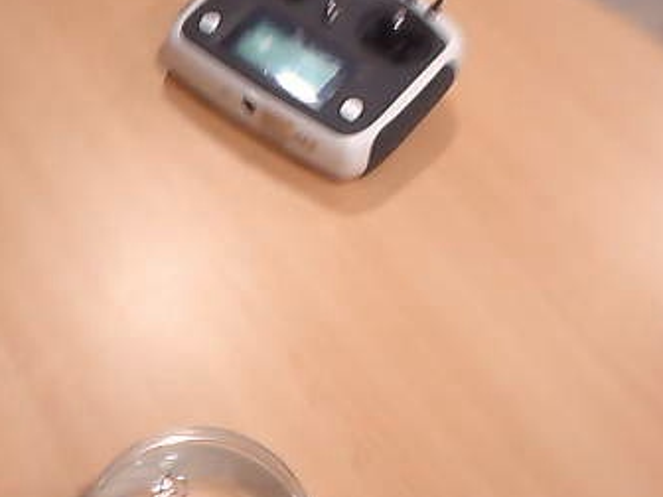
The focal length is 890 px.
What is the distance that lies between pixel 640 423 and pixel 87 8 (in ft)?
1.486

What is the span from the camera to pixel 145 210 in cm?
53.7

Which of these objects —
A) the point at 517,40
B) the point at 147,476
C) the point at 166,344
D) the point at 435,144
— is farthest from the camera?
the point at 517,40

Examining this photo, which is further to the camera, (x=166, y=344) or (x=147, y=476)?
(x=166, y=344)

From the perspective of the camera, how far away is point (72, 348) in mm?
472

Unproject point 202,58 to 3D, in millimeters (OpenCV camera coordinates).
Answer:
(-82, -122, 568)

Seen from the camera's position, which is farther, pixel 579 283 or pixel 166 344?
pixel 579 283

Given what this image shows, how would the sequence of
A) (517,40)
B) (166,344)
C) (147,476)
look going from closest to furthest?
(147,476), (166,344), (517,40)

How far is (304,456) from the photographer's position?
1.506 ft

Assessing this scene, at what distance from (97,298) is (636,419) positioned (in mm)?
305

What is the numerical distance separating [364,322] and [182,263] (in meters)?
0.111

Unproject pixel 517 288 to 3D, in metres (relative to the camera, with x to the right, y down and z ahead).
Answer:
(0.112, 0.024, 0.549)

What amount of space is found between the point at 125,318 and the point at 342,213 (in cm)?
15.3

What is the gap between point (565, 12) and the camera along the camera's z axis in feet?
2.386

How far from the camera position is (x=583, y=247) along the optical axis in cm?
57.9

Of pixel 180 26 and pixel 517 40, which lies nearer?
pixel 180 26

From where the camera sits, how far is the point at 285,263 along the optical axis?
0.530m

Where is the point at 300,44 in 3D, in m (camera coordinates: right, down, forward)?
(-0.020, -0.131, 0.575)

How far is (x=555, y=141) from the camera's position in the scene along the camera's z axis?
63.5 centimetres

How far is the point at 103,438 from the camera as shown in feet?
1.459

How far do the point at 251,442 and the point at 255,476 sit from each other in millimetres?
18

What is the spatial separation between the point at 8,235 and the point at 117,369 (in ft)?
0.356

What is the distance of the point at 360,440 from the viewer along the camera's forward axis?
469 mm
